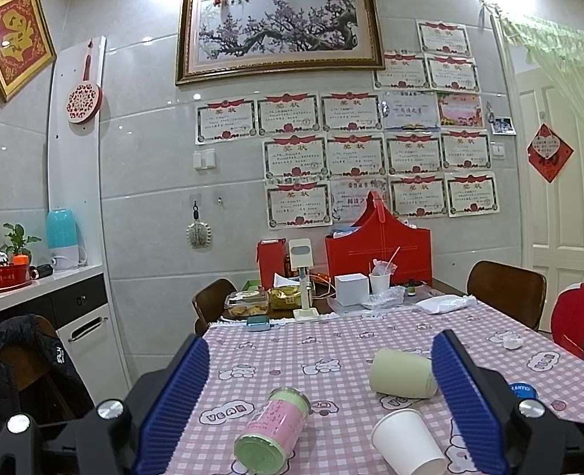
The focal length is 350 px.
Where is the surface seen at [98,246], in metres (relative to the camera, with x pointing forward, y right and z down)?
(1.543, -0.951, 0.040)

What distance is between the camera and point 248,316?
1011 mm

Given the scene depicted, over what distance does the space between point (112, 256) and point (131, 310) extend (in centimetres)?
28.1

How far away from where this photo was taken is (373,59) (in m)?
1.456

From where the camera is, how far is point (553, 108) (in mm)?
1851

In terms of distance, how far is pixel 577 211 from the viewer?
1.815m

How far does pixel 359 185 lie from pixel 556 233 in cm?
165.8

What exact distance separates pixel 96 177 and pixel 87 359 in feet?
2.780

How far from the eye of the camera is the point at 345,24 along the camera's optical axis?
1.447 m

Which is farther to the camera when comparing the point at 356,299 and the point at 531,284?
the point at 356,299

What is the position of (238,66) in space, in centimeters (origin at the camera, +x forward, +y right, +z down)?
(148.1, -25.8, -78.5)

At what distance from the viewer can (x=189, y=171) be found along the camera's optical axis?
153.2cm

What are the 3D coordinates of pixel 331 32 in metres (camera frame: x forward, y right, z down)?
(1.453, 0.169, -0.962)

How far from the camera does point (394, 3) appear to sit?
4.724 ft

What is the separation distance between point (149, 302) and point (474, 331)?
4.619ft

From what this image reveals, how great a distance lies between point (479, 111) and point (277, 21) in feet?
3.502

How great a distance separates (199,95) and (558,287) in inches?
102.10

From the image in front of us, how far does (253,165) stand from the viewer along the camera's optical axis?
1.523m

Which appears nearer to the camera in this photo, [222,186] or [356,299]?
[356,299]

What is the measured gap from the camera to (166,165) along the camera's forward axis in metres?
1.533

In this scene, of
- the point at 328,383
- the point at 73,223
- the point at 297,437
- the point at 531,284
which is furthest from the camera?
the point at 73,223

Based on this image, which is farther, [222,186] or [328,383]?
[222,186]

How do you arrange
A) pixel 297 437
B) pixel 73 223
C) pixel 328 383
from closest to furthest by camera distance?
pixel 297 437 → pixel 328 383 → pixel 73 223
